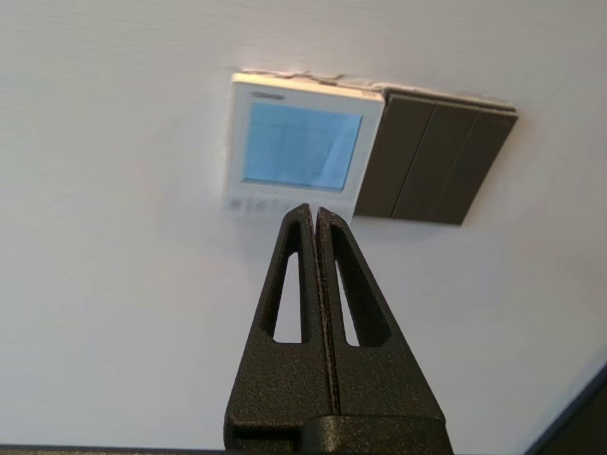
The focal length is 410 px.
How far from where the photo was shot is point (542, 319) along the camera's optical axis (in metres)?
0.38

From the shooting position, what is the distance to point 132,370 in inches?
13.64

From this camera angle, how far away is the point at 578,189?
0.30m

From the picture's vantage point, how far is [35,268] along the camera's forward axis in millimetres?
278

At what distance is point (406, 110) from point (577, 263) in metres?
0.23

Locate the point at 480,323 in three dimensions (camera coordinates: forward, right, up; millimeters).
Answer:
(374, 158, -86)

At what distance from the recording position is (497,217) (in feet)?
1.01

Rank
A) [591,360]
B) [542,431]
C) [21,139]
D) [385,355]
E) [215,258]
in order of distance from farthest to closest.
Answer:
[542,431], [591,360], [215,258], [21,139], [385,355]

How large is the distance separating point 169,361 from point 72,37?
0.26 metres

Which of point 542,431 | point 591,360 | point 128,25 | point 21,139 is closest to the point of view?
point 128,25

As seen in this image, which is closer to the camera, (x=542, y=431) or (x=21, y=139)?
(x=21, y=139)

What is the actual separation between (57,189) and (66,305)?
10.0 cm

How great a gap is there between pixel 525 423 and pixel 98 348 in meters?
0.48

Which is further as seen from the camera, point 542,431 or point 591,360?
point 542,431

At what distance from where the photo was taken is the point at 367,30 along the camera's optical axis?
0.736ft

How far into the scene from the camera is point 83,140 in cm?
23.6

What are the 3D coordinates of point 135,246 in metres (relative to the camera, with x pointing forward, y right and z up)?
(0.284, -0.120, -0.014)

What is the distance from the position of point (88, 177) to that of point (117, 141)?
1.26 inches

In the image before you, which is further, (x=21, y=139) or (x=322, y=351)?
(x=21, y=139)

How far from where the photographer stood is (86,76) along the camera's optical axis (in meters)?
0.22

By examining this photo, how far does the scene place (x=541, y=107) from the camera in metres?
0.26

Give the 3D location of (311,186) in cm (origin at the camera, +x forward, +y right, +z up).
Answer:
(24.5, 0.4, 2.4)

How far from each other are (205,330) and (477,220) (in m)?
0.23
